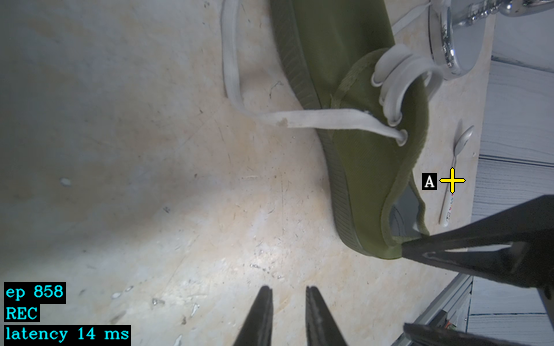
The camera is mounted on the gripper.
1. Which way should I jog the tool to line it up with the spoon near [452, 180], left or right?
Right.
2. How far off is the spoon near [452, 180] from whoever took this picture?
37.0 centimeters.
